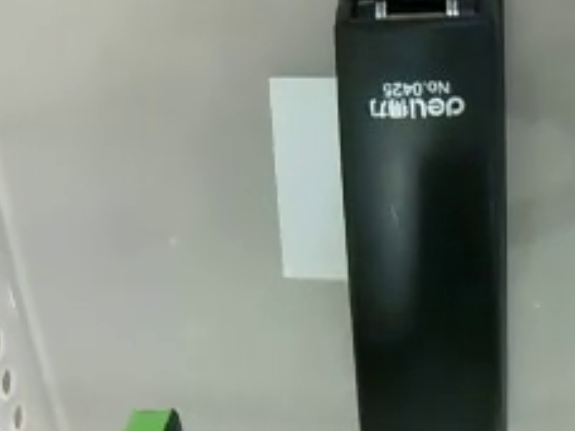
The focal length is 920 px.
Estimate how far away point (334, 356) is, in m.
0.222
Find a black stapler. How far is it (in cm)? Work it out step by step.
Pixel: (419, 270)
Edge pixels: (346, 270), (505, 270)
Span in pixels = 505 - 346 = 159 px
Actual span ≈ 2.8 cm
Depth = focal length × actual span / span in pixels = 920 × 2.8 / 159 = 16.2 cm
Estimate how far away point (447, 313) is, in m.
0.161
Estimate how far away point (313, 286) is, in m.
0.213
